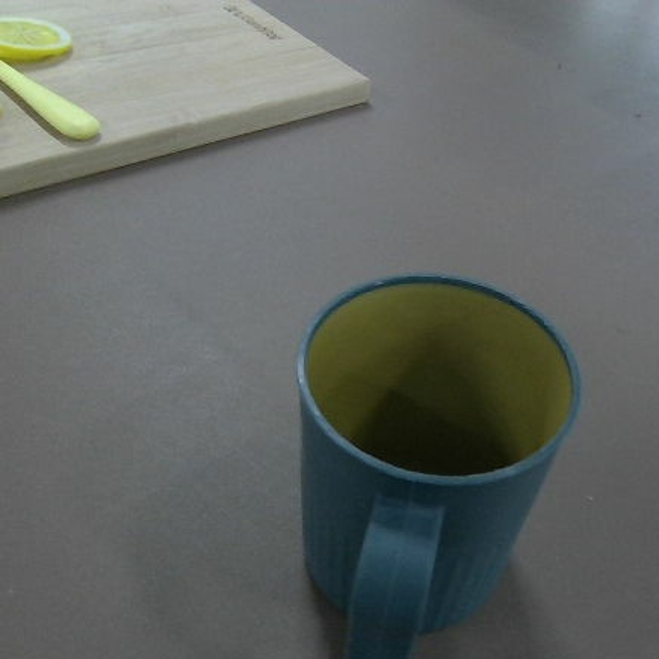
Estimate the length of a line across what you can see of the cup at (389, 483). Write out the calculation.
True size ≈ 11.7 cm
Edges: (334, 604), (482, 284)
Apparent size = √((482 − 334)² + (604 − 284)²) = 353 px
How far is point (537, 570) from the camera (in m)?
0.27
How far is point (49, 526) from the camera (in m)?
0.25
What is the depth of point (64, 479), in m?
0.27
